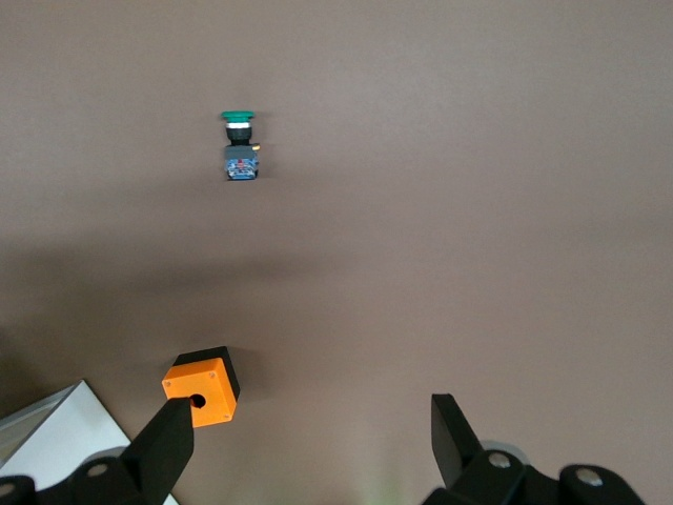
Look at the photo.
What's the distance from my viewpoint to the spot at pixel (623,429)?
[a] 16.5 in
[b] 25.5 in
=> b
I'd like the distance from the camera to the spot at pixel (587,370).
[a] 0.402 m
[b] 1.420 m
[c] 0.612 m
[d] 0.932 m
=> c
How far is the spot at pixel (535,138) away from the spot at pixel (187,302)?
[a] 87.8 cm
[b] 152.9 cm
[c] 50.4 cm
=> c
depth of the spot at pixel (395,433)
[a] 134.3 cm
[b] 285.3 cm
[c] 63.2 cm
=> c
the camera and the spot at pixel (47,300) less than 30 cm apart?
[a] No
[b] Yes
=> a
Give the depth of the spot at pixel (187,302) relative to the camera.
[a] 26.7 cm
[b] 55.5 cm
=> b
